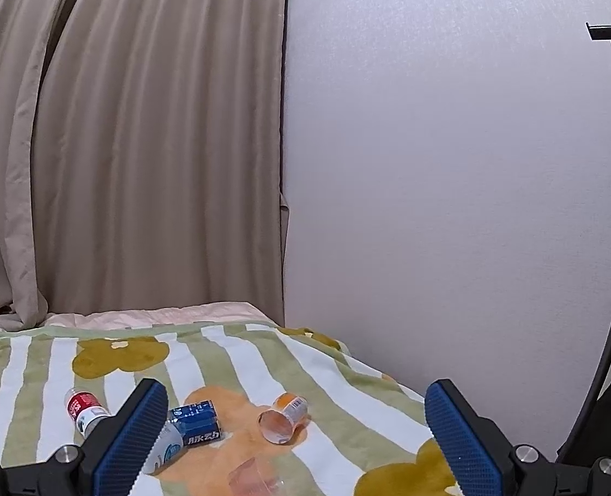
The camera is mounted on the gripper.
> Which is the closer of the two, the wall seen at (430, 192) or the point at (551, 261)?
The point at (551, 261)
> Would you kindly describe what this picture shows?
A gripper's two dark fingers with blue inner pads are in front of a bed with a striped, flower-patterned cover, on which a few small containers and a blue package lie, with a drawn curtain and a plain pale wall behind.
> In terms of distance to the camera, which is greater: the point at (367, 71) or the point at (246, 413)?
The point at (367, 71)
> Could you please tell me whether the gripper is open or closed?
The gripper is open.
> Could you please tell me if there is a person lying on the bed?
No, there is nobody lying on the bed.
> camera to the spot seen at (284, 416) distance pls
In cm, please.
~44.3 centimetres
